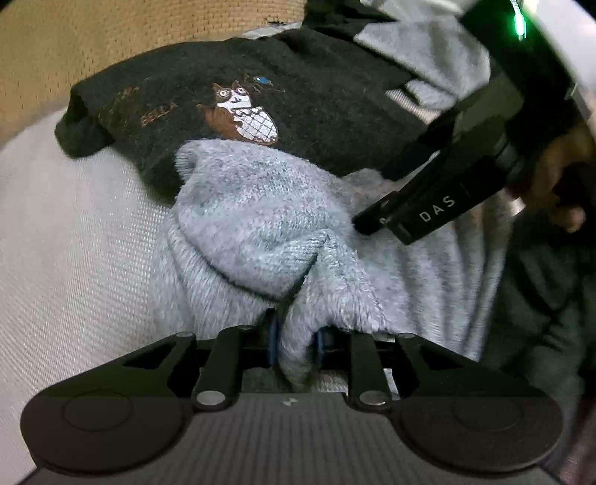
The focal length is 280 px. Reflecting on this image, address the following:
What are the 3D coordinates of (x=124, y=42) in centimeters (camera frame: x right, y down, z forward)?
(-31.6, -37.3, 31.3)

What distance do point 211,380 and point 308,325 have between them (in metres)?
0.047

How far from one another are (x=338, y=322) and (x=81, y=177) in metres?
0.320

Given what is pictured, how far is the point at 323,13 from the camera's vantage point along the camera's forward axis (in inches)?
17.11

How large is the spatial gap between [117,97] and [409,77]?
1.332 ft

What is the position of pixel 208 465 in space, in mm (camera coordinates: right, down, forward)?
(-18, 44, 41)

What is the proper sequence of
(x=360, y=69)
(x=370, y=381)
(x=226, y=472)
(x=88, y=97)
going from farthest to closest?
1. (x=360, y=69)
2. (x=88, y=97)
3. (x=370, y=381)
4. (x=226, y=472)

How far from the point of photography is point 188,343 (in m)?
0.089

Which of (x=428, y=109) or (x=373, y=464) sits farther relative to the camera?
(x=428, y=109)

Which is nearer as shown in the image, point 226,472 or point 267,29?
point 226,472

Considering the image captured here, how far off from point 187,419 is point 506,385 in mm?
89

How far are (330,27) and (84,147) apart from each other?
0.419 meters

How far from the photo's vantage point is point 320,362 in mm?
98

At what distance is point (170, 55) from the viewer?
264 millimetres

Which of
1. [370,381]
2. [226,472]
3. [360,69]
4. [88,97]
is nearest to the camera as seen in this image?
[226,472]

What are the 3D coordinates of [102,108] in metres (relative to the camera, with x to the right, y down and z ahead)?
(-0.227, -0.162, 0.225)

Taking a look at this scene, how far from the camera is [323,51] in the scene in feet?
1.114

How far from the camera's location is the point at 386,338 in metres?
0.099

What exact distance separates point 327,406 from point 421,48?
18.52 inches

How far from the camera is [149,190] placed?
0.772 feet

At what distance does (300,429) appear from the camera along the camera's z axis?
0.054 m

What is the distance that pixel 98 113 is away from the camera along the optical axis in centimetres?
22.9

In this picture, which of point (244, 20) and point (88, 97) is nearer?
point (88, 97)
